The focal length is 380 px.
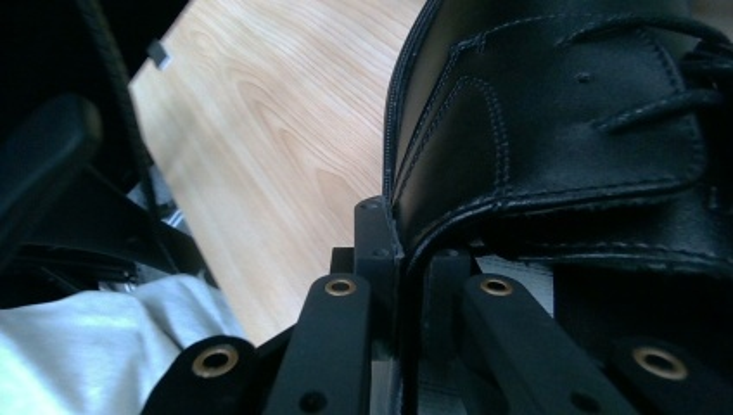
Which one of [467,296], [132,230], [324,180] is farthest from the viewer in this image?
[132,230]

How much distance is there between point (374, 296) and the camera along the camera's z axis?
82 millimetres

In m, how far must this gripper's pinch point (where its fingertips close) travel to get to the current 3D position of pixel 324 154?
0.192

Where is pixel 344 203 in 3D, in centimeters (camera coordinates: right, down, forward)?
(-1.5, -0.3, 27.3)

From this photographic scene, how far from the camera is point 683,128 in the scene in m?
0.076

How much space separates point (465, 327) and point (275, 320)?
22.9 centimetres

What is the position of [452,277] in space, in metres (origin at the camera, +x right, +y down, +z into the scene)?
(0.018, 0.015, 0.079)

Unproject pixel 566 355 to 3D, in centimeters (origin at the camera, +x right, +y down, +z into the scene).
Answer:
(2.9, 2.2, 5.4)

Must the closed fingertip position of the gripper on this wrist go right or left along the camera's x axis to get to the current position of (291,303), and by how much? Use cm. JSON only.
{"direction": "left", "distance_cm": 6.3}

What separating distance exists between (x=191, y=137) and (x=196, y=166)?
1.49 inches

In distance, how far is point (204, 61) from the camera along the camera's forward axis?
404mm

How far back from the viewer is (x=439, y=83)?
0.120 meters

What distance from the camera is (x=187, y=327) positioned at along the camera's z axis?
1.004 feet

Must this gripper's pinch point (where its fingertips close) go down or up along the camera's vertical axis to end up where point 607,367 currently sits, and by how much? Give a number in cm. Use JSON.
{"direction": "down", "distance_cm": 1.7}

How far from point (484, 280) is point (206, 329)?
0.295 metres

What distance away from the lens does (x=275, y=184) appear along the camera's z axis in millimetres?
310

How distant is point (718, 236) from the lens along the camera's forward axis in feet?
0.236

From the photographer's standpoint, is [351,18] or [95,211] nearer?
[351,18]

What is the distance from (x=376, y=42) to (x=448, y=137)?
0.765 feet

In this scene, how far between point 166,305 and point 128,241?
14.6cm

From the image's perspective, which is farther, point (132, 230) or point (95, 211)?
point (132, 230)

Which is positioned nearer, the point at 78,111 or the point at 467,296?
the point at 467,296

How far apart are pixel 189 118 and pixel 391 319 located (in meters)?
0.380

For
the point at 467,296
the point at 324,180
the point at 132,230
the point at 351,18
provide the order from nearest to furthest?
the point at 467,296 < the point at 324,180 < the point at 351,18 < the point at 132,230

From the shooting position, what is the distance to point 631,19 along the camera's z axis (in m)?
0.091

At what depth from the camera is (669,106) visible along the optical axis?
0.077m

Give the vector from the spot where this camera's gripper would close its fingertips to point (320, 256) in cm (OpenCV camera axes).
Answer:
(-4.1, 2.9, 15.9)
